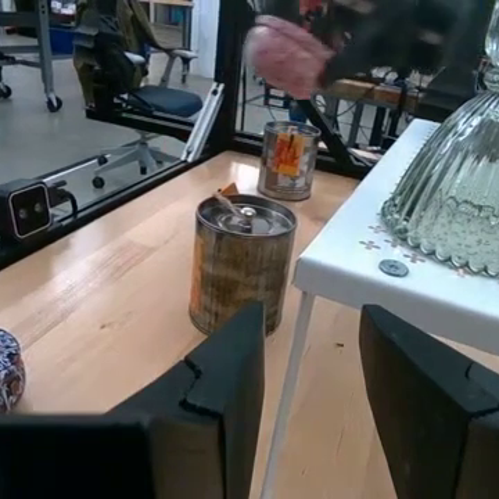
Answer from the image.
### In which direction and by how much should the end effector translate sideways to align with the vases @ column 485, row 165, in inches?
right: 2.5

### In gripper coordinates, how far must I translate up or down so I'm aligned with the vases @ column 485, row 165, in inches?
up: 1.1

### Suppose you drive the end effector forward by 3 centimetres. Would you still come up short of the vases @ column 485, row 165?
yes

